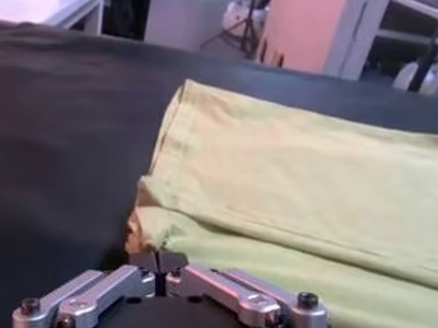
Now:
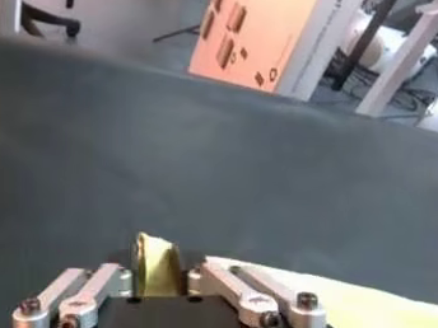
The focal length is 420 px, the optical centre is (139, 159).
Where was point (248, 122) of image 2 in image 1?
[239, 73]
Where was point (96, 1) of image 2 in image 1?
hidden
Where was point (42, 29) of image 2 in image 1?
hidden
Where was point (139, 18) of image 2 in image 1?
hidden
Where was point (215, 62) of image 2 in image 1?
hidden
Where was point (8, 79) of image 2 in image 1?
[95, 51]
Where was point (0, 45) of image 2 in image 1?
[90, 38]
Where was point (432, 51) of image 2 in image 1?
out of view
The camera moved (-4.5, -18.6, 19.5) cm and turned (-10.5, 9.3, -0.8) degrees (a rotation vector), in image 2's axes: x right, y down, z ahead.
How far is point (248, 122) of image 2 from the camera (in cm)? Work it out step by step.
Same point in image 1: (239, 73)
Lens distortion: small
Corrected for the turn = (239, 73) rotated by (10.5, -9.3, 0.8) degrees = (174, -7)
Disparity in y = -7 - 122 = -129 px
Pixels from centre = -7 - 159 = -166 px
Depth = (focal length × move down - pixels from centre × move ahead) / disparity = (420 × (-18.6) - (-166) × 19.5) / (-129) = (-7812 - (-3237)) / (-129) = -4575 / (-129) = 35.5 cm
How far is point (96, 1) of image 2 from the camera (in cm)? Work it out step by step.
Same point in image 1: hidden, so can't triangulate
Estimated depth ≈ 246.6 cm
